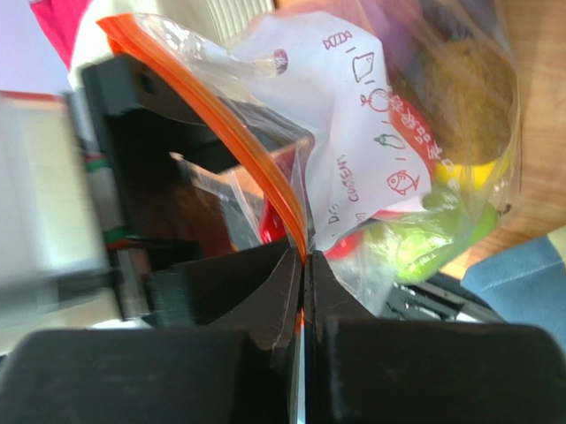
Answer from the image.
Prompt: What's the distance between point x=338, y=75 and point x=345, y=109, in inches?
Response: About 0.5 in.

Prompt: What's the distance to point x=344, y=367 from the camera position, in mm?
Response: About 32 mm.

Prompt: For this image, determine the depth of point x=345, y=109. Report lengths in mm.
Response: About 141 mm.

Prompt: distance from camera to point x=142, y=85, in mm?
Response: About 135 mm.

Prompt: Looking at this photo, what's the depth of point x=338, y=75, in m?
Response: About 0.140 m.

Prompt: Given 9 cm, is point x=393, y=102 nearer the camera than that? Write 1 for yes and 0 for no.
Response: 0

